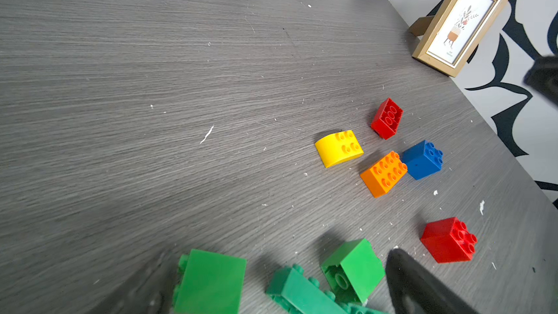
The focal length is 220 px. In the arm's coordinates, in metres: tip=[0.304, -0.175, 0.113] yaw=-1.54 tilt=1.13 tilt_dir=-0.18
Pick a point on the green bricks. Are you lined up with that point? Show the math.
Green bricks: pixel (210, 283)
Going straight down, the gripper lands at: (235, 277)
Error right in the picture ≈ -0.016 m
Error up in the picture ≈ -0.003 m
Picture right, in the arm's axes = (cos(yaw), sin(yaw)) = (cos(-1.54), sin(-1.54)) = (0.031, -1.000)
Picture up, in the arm's axes = (-sin(yaw), cos(yaw)) = (1.000, 0.031)
Move = error right · picture right + error up · picture up = -0.016 · (0.031, -1.000) + (-0.003) · (1.000, 0.031) = (-0.003, 0.016) m
Goal = tip + move = (0.304, -0.175) + (-0.003, 0.016) = (0.301, -0.159) m
Length of the move = √((-0.003)² + 0.016²) = 0.016 m
Lined up (within 0.02 m)? 0.016 < 0.02, so yes
